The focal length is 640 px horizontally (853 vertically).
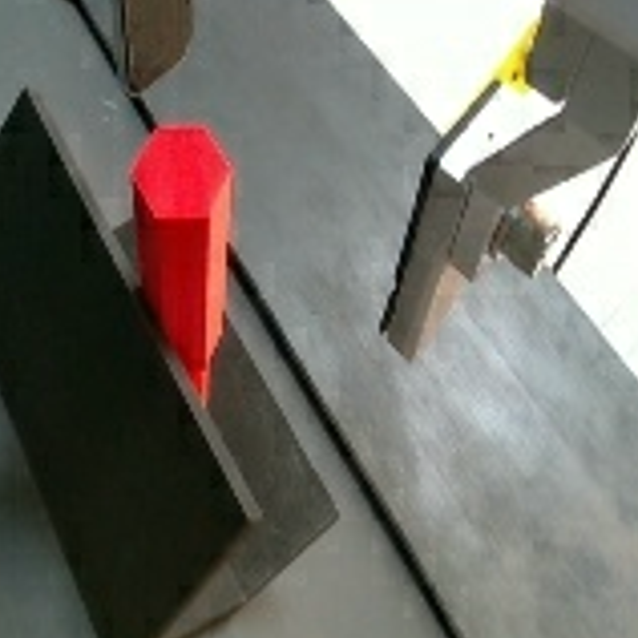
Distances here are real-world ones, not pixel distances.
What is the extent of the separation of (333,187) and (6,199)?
0.985 ft

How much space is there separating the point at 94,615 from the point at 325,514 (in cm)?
8.6

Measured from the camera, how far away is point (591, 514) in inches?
15.44

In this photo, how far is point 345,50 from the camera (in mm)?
521

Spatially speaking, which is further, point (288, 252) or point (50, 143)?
point (288, 252)

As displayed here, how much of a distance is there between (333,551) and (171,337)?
6.20 inches

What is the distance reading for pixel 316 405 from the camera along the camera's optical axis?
397mm

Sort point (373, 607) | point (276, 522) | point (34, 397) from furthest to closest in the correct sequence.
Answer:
point (373, 607), point (276, 522), point (34, 397)

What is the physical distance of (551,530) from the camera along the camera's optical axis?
381 mm

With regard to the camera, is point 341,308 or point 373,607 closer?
point 373,607

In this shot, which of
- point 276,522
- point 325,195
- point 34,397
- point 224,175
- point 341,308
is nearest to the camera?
point 224,175

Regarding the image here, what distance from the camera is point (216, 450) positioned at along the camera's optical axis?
14.6 centimetres

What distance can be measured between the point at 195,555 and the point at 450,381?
287 mm

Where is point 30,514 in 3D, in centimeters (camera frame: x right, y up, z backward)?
(-7.5, -3.8, -15.6)

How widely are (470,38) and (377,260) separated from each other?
100.6 centimetres

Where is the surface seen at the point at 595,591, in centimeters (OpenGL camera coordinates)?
(15.0, -11.2, -37.2)

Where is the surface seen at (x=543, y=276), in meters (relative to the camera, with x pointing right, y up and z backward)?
(0.154, 0.022, -0.464)

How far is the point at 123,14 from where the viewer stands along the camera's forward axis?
186mm

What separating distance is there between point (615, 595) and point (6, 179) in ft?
1.157

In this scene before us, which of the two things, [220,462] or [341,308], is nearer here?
[220,462]

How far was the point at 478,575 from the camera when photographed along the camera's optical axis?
36.0 centimetres

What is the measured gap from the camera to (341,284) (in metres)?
0.423

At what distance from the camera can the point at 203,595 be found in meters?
0.184
